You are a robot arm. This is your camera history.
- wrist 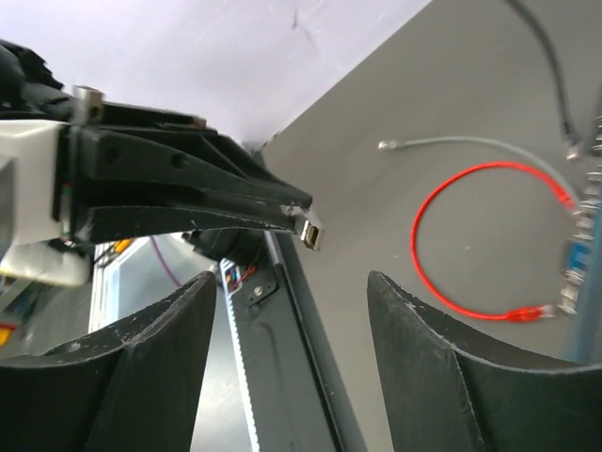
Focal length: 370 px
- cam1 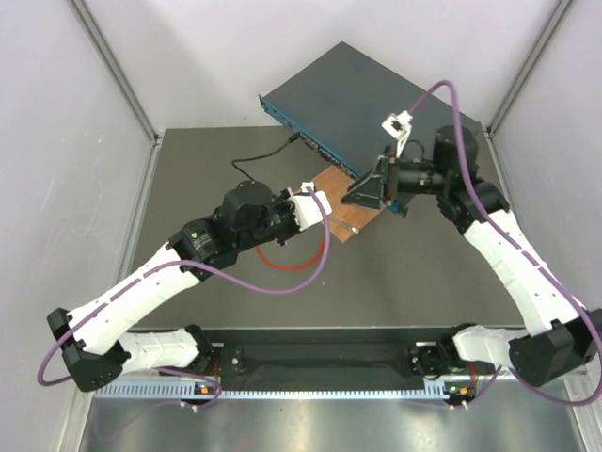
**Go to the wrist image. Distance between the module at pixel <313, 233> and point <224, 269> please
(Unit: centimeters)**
53.6 cm.

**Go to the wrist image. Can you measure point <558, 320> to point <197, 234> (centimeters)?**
47.3 cm.

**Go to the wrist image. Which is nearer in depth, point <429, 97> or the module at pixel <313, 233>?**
The module at pixel <313, 233>.

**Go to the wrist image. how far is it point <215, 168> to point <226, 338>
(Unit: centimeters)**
50.4 cm.

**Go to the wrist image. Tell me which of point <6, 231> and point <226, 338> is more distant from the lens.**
Point <226, 338>.

